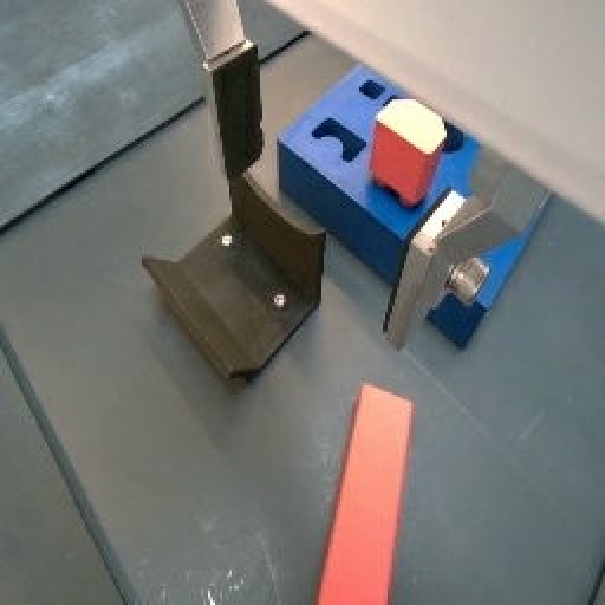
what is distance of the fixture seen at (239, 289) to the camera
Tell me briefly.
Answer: Approximately 34.3 centimetres.
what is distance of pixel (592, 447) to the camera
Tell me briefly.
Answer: Approximately 28.8 centimetres.
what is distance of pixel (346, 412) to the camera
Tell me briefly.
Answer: Approximately 30.0 centimetres.
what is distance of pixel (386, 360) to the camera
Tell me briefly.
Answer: Approximately 32.0 centimetres.
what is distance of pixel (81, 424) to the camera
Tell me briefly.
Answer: Approximately 29.4 centimetres.
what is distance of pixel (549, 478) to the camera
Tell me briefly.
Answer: Approximately 27.7 centimetres.
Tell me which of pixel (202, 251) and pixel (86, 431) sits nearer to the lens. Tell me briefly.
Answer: Looks like pixel (86, 431).
